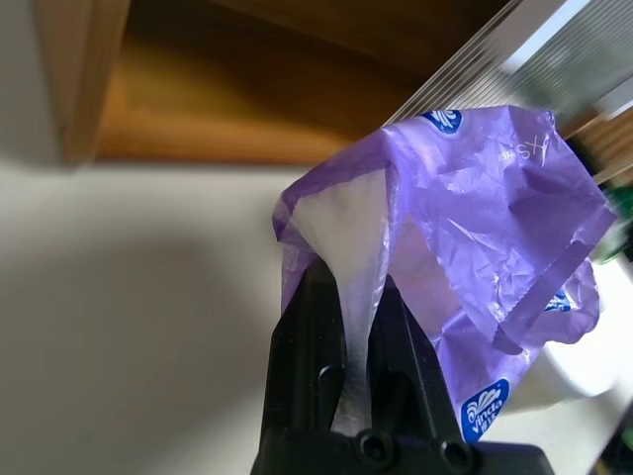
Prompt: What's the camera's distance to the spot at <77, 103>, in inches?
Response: 6.6

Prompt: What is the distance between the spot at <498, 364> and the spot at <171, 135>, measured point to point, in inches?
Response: 7.9

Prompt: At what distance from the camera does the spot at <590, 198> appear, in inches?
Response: 5.7

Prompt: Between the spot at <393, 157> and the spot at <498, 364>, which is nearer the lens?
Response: spot at <393, 157>

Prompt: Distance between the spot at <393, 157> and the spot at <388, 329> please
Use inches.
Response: 1.4

